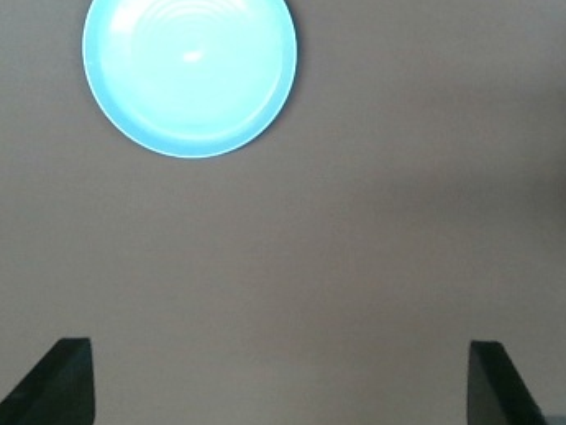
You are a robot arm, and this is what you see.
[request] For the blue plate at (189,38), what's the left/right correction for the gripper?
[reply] 0.105 m to the left.
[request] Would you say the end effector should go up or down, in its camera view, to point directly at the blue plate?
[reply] Up.
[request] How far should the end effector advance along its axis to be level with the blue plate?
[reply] 0.405 m.
